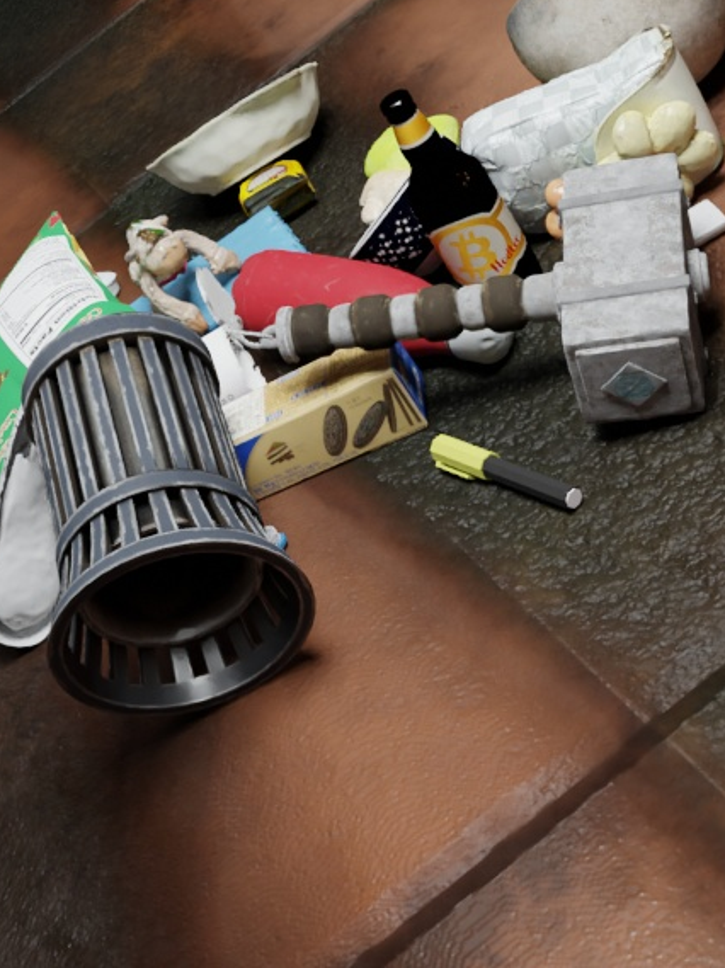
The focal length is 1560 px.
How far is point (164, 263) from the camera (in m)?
1.261
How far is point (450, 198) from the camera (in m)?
1.087
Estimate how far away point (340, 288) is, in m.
1.133
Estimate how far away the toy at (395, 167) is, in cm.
132.9
